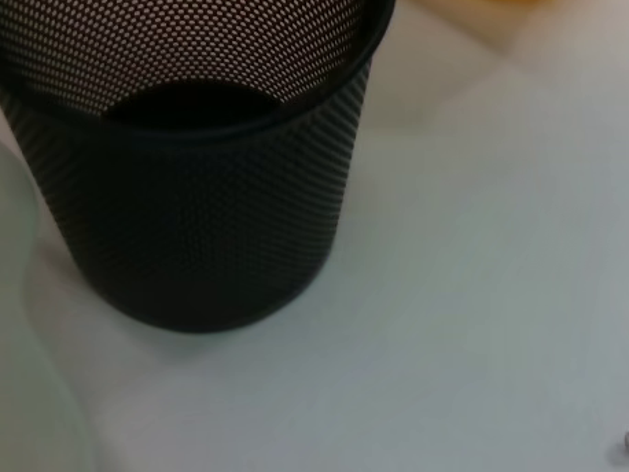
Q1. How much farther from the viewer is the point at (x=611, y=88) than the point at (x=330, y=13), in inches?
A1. 2.8

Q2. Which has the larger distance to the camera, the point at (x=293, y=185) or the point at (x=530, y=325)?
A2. point at (x=530, y=325)

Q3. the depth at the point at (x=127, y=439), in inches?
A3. 8.7

